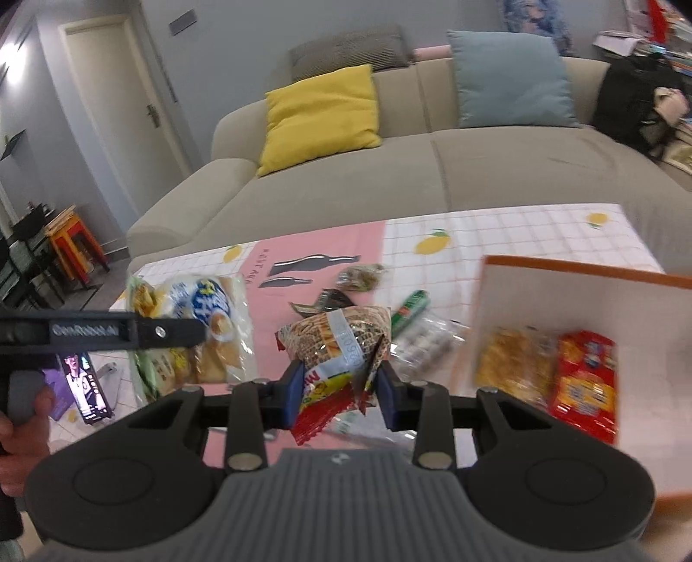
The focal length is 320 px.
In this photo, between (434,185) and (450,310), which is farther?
(434,185)

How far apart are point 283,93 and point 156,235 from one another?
2.299 feet

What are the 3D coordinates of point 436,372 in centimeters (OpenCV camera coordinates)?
(10.2, 8.7, 33.4)

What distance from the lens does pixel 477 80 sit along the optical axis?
84.8 cm

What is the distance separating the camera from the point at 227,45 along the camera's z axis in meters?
1.135

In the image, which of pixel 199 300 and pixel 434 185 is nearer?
pixel 199 300

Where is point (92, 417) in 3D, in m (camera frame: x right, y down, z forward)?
(-0.401, 0.203, 0.376)

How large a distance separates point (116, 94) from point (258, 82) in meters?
1.710

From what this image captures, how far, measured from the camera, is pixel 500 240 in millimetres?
471

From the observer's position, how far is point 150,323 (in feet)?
0.468

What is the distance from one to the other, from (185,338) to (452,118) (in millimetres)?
1180

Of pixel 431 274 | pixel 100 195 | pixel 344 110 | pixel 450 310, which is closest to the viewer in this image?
pixel 450 310

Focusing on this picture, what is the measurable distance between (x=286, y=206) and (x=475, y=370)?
2.057ft

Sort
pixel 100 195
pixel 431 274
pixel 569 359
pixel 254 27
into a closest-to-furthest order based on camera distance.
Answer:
1. pixel 569 359
2. pixel 431 274
3. pixel 254 27
4. pixel 100 195

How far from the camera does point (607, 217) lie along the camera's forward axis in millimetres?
434

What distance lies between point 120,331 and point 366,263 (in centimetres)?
42.7

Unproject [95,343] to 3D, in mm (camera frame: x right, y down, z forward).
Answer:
(-107, 23, 109)

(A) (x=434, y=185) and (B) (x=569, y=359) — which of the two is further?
(A) (x=434, y=185)

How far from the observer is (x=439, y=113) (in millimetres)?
1027

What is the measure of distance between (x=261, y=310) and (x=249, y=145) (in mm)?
1029

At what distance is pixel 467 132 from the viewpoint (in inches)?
35.21

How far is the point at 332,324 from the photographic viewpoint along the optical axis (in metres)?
0.147

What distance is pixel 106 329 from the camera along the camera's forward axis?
0.378 ft
